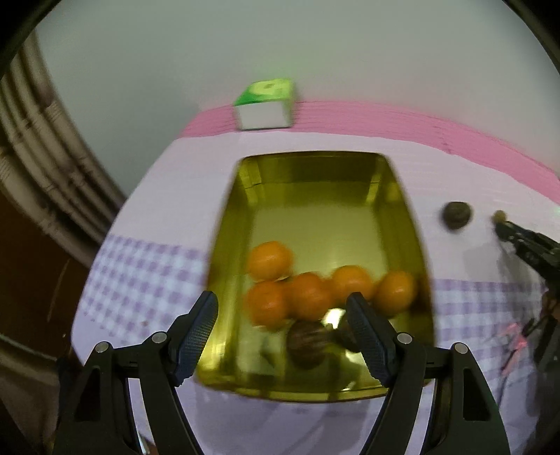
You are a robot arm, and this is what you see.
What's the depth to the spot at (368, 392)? About 107 mm.
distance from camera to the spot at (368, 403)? About 130 mm.
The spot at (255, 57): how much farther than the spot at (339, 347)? About 177 mm.
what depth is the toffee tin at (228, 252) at About 203 mm.
